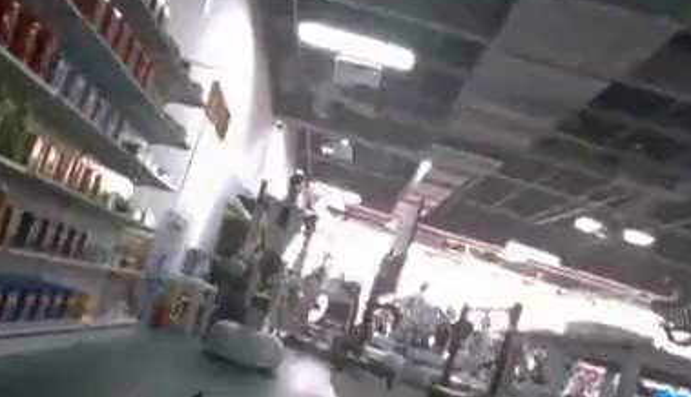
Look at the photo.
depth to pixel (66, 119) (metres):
2.72
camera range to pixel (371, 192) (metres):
8.35
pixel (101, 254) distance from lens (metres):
3.84
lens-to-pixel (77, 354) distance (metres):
3.15
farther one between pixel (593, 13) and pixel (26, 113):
pixel (593, 13)
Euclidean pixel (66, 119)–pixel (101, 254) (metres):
1.37
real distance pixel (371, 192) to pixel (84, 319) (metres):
5.17
